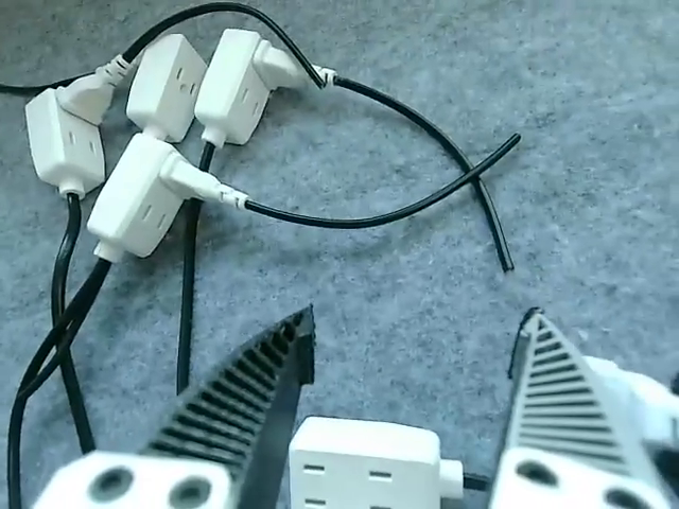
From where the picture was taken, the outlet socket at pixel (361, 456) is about 151 mm away.
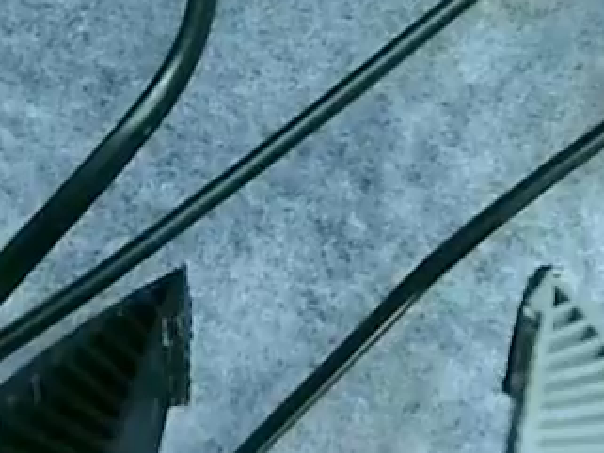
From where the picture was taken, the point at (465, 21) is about 139 mm away.
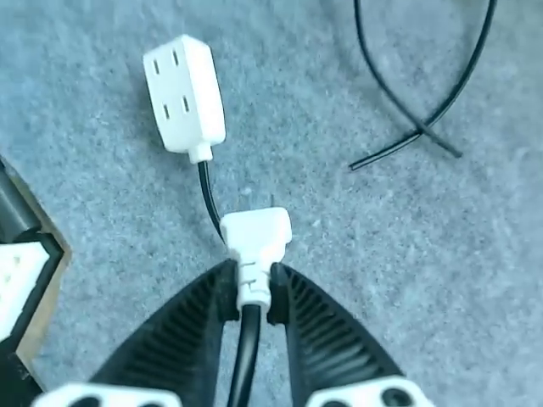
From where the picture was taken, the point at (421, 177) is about 213 mm away.
